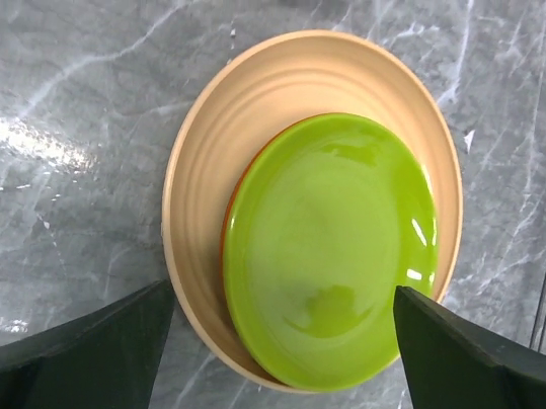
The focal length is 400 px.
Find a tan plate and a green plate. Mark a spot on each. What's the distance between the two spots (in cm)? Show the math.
Tan plate: at (296, 76), depth: about 21.6 cm
Green plate: at (330, 218), depth: about 21.7 cm
Gap in the image plane: about 8.0 cm
Depth gap = 21.7 - 21.6 = 0.1 cm
Total distance = sqrt(gap in the image plane^2 + depth gap^2) = sqrt(8.0^2 + 0.1^2) = 8.0 cm
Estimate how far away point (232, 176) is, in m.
0.206
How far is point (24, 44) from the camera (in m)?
0.164
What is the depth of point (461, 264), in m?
0.322
